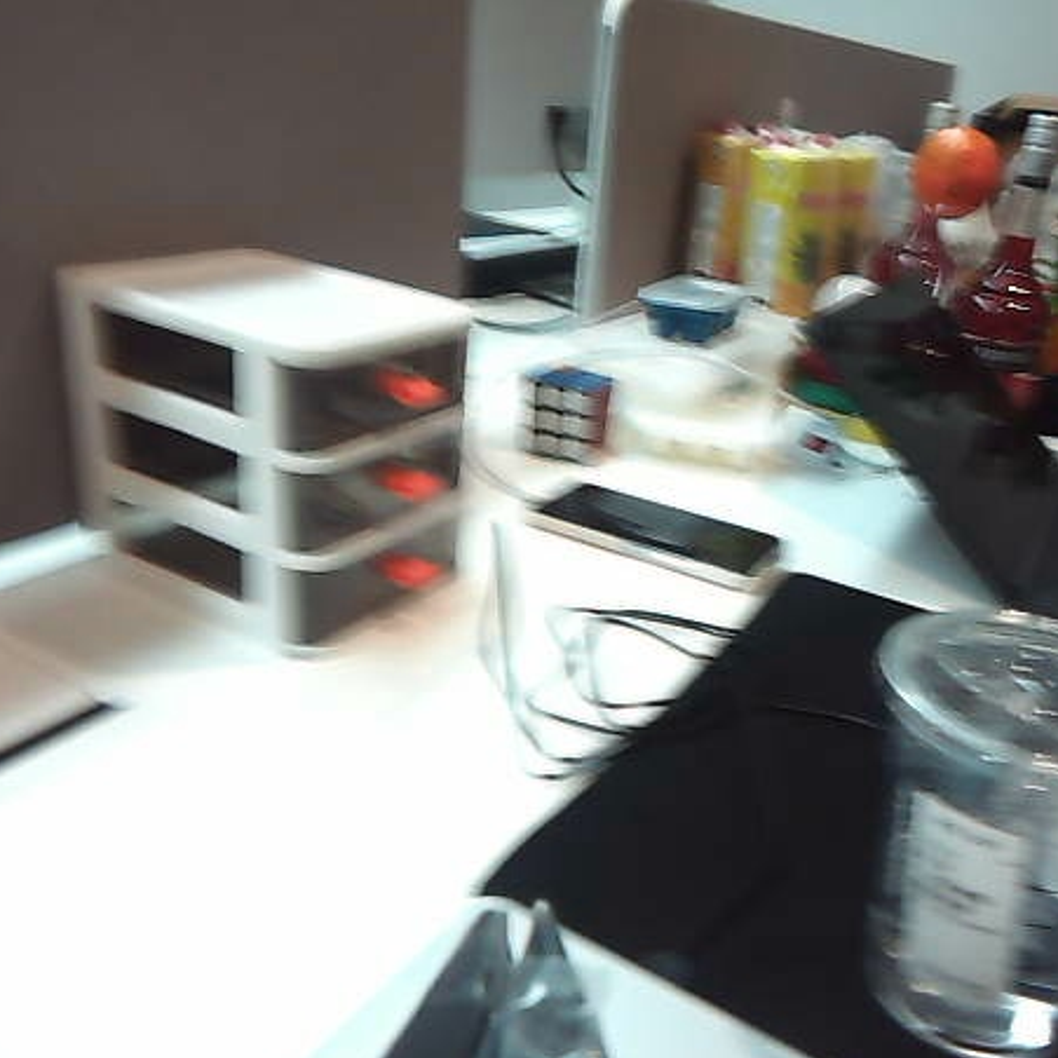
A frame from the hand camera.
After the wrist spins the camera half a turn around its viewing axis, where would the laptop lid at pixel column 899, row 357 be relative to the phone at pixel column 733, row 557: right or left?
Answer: left
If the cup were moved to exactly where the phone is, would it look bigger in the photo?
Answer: no
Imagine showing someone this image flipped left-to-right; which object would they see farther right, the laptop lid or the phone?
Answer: the phone
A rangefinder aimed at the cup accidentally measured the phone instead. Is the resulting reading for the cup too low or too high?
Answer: too high
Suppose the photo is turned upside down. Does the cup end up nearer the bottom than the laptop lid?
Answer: no
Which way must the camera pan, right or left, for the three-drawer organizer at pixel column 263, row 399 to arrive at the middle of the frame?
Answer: left
